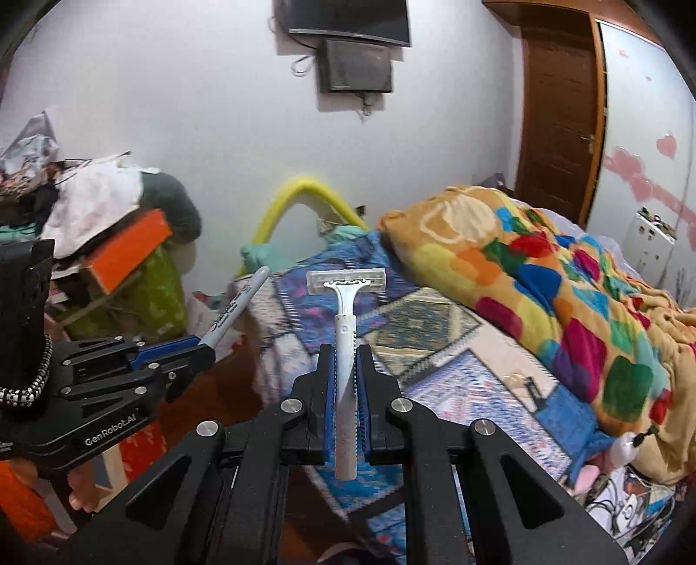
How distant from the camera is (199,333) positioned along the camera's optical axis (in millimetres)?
1002

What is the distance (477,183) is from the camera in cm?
207.9

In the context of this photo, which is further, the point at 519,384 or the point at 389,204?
the point at 389,204

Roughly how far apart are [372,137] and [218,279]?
1122mm

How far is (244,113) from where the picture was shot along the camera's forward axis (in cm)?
91.5

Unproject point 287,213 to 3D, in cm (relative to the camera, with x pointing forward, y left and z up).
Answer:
(128.9, 26.0, 36.9)

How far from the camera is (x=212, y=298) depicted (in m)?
1.23

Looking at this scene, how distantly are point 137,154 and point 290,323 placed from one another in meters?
0.95

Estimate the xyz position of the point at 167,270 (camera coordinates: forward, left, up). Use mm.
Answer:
(767, 579, 56)

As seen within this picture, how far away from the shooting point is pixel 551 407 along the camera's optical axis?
1.128 feet

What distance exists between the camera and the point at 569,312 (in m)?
0.44

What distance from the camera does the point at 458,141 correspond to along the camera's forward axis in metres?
1.67

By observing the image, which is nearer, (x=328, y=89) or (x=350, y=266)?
(x=350, y=266)

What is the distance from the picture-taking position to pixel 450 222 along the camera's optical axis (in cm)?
76.3

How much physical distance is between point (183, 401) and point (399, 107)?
186.5 centimetres

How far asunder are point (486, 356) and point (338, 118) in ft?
4.06

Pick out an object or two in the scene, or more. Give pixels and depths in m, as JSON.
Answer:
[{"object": "razor", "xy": [346, 331], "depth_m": 0.135}, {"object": "patchwork quilt", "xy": [439, 347], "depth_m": 0.501}]
